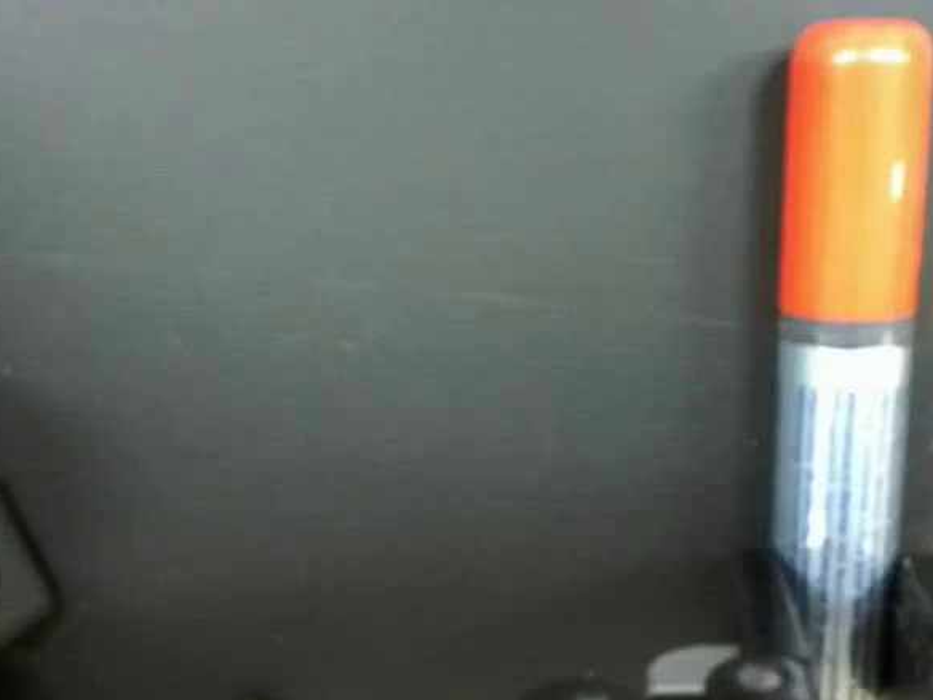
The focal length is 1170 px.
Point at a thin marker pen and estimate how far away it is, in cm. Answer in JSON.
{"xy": [841, 449], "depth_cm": 15.8}
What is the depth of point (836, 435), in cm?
15.7
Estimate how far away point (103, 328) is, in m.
0.162
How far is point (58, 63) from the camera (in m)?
0.150
